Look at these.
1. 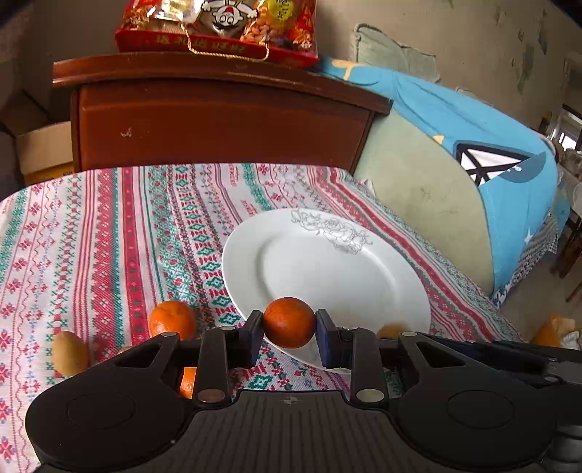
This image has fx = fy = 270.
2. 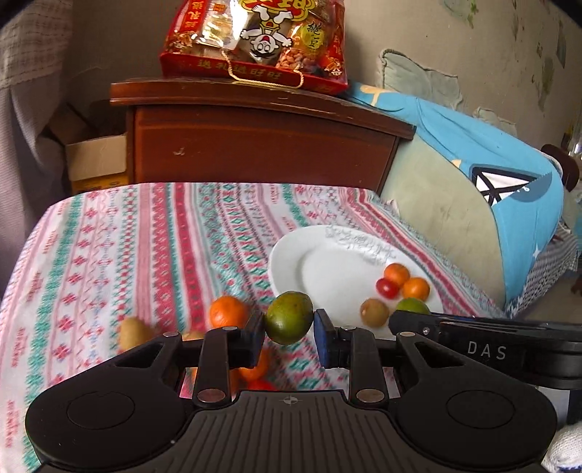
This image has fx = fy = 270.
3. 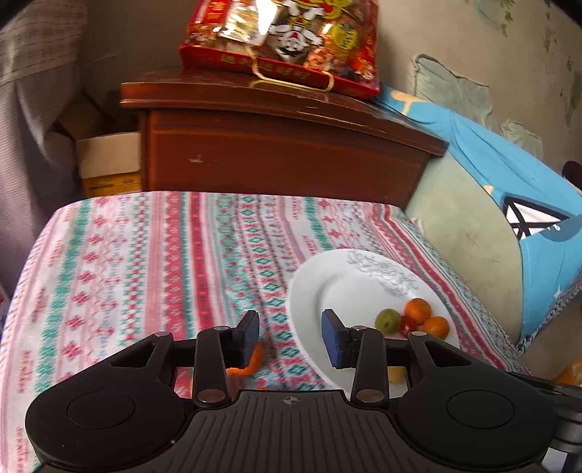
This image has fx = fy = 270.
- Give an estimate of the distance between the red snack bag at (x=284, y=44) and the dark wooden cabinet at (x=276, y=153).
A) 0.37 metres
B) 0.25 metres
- B
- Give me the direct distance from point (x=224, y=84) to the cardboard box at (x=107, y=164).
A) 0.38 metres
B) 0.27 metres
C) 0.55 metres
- B
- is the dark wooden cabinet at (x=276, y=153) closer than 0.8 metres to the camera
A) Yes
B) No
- A
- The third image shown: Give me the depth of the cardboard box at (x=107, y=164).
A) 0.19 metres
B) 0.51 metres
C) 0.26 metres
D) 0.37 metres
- D
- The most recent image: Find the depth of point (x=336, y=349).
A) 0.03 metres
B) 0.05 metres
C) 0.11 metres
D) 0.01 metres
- C
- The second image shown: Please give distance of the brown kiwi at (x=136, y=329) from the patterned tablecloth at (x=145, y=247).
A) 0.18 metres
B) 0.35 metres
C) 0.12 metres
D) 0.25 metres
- C
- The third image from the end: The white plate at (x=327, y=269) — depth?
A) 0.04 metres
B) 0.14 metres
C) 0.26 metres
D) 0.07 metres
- C
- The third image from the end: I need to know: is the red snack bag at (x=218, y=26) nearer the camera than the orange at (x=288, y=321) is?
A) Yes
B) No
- B
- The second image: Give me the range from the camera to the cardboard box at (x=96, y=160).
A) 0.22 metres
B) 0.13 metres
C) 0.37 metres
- C
